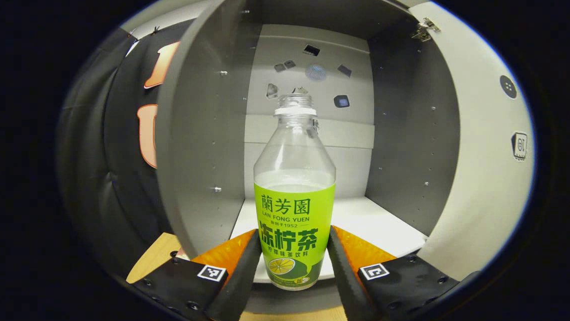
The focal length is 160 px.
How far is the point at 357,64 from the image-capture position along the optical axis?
14.88 inches

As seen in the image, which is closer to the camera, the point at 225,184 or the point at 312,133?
the point at 312,133

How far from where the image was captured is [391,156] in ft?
1.10

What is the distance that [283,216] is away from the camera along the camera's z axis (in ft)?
0.31

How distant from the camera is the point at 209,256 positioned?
85mm

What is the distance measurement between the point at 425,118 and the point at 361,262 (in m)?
0.33

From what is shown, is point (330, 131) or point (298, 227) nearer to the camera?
point (298, 227)

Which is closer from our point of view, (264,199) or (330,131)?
(264,199)

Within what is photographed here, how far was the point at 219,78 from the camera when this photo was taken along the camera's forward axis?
16.8 cm

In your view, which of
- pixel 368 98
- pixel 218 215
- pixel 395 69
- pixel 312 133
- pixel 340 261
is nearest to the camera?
pixel 340 261

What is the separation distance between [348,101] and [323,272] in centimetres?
44.5

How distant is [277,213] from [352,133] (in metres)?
0.38

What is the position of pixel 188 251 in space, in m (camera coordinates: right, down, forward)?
(-0.100, 0.104, 0.115)

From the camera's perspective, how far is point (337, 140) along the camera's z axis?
0.40 meters

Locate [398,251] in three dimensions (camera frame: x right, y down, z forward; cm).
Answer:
(18.3, 17.3, 17.2)

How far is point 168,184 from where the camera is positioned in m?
0.10

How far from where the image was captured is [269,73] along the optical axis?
36.7 centimetres

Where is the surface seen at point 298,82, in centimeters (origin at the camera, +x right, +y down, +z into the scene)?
(3.3, -23.6, 37.8)

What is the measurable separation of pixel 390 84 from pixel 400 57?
99 mm

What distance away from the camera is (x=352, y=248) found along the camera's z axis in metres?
0.09

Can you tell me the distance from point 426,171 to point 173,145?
0.39 m

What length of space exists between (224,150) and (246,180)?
180 mm

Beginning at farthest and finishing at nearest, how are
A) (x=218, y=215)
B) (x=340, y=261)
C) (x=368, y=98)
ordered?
(x=368, y=98) > (x=218, y=215) > (x=340, y=261)
